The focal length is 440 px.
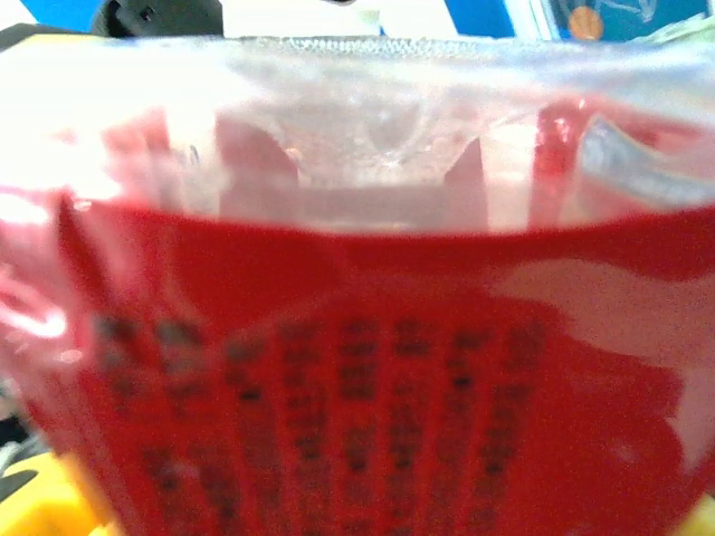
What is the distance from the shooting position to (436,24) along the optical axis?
70.0cm

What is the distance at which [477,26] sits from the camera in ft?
2.36

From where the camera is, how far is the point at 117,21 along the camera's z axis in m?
0.18
